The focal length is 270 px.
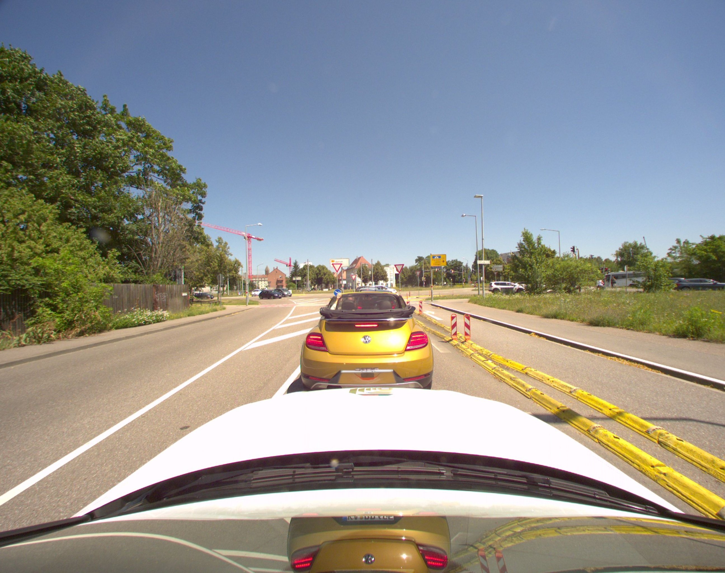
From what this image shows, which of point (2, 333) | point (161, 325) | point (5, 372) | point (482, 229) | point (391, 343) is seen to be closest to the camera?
point (391, 343)

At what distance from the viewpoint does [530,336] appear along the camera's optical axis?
25.8 feet

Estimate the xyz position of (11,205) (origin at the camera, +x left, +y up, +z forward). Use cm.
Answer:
(1395, 306, 1062)

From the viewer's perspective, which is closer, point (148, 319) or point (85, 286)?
point (85, 286)

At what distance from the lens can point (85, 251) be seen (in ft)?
41.6

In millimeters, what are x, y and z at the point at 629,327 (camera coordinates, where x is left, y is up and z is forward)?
(-7397, -1182, 7658)

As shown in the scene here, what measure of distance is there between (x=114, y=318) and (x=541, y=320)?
696 inches

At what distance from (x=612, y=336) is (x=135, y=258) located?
23960 mm

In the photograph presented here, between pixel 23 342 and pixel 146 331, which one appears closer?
pixel 23 342

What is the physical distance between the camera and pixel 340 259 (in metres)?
25.7

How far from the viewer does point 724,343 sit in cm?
567

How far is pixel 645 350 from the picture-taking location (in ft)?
18.3

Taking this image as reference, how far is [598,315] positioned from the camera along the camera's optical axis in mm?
8527

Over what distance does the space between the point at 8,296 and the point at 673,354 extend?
1755 centimetres

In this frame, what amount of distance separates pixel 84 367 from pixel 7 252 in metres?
8.37

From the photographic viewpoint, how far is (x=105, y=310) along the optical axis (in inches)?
424

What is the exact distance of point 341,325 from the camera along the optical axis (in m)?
3.57

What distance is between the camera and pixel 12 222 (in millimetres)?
10849

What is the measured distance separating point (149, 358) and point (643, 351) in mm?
11004

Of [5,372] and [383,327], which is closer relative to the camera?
[383,327]

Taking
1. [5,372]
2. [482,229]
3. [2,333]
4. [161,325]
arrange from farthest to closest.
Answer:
1. [482,229]
2. [161,325]
3. [2,333]
4. [5,372]

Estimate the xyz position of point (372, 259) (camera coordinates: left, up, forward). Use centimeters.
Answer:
(-139, 717, 7663)

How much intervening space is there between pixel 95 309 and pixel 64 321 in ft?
3.01
